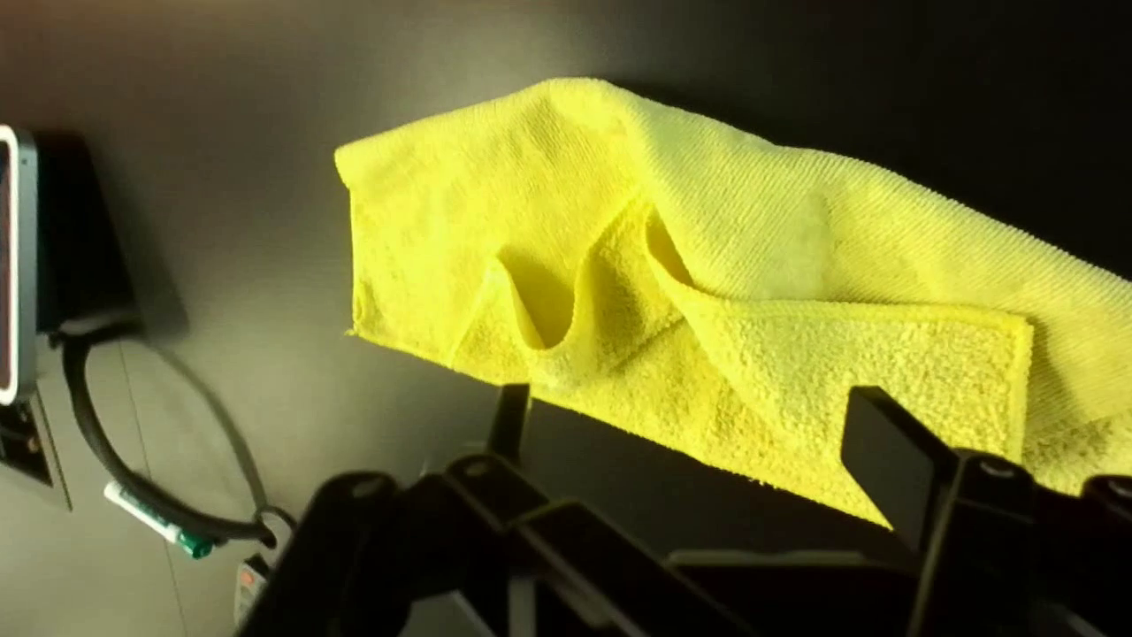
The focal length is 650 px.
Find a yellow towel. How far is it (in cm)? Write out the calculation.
Location: (654, 257)
Edge pixels: (685, 452), (790, 147)
Span in pixels = √((790 - 685)² + (452 - 147)²) = 323 px
Actual span ≈ 11.5 cm
Depth = focal length × actual span / span in pixels = 650 × 11.5 / 323 = 23.1 cm
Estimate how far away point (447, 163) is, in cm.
27.9
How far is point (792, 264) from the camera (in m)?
0.206
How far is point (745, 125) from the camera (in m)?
0.231
